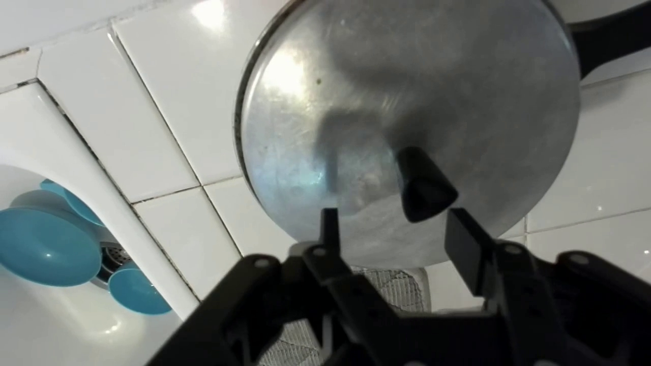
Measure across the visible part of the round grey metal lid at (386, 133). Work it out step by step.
True size ≈ 15.1 cm
Endpoints: (236, 133), (573, 133)
Size in the image = 573 − 236 = 337 px
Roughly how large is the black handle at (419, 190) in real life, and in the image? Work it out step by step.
True size ≈ 3.0 cm
Endpoints: (396, 160), (438, 213)
Size in the image = √((438 − 396)² + (213 − 160)²) = 68 px
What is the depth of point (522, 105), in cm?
15.8
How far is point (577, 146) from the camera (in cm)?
24.8
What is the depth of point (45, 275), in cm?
53.3
